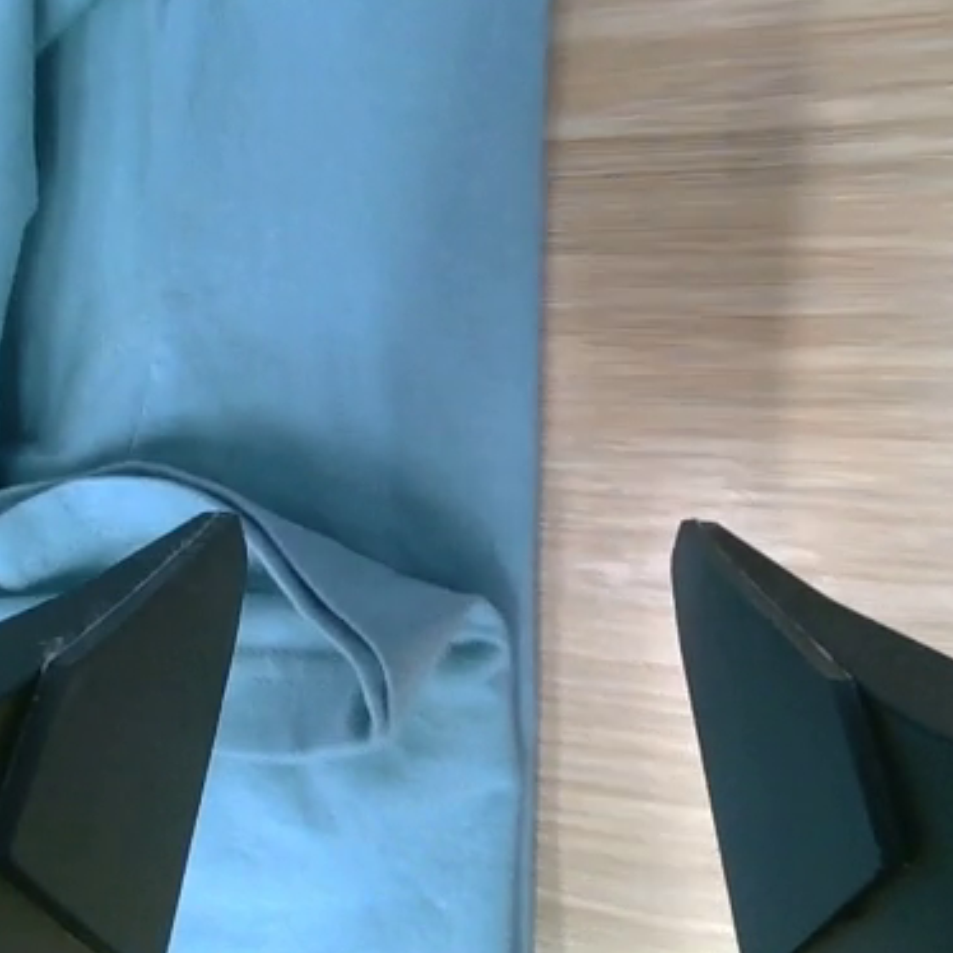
how far is the blue cloth at <95, 136> away from the gripper tips
Options: 58 mm | 126 mm | 13 mm | 27 mm
126 mm
